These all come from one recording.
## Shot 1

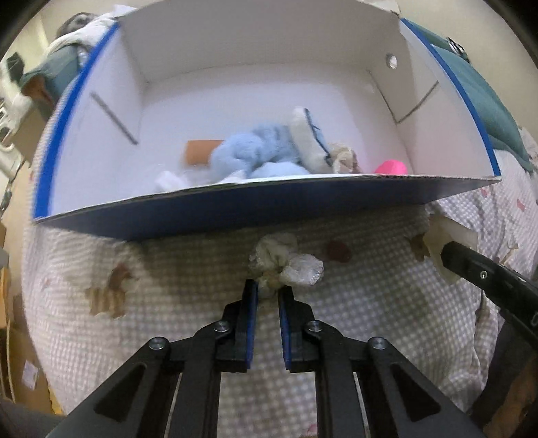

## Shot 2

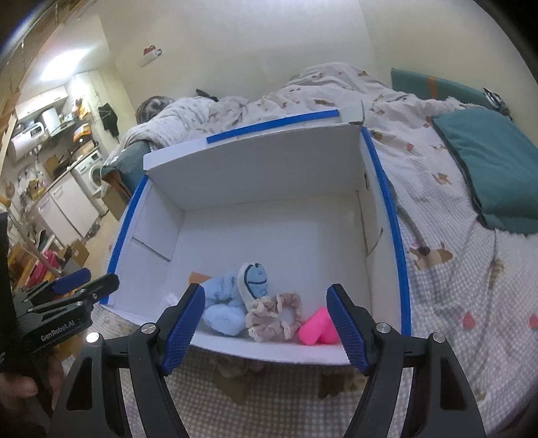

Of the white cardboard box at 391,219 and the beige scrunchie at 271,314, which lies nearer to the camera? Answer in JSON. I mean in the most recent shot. {"result": "white cardboard box"}
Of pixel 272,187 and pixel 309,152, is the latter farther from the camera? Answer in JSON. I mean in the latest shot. {"result": false}
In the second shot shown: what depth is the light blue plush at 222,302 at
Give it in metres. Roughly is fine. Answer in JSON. {"result_m": 0.25}
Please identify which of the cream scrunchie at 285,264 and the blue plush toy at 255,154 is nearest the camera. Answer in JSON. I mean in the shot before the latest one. {"result": "cream scrunchie"}
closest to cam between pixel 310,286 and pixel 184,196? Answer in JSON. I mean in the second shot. {"result": "pixel 310,286"}
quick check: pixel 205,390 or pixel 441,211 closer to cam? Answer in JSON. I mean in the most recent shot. {"result": "pixel 205,390"}
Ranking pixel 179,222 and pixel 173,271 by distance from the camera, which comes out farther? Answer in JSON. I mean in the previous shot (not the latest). {"result": "pixel 173,271"}
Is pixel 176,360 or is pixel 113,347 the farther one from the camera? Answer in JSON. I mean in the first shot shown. {"result": "pixel 113,347"}
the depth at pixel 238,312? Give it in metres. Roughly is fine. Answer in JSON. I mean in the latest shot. {"result_m": 0.23}
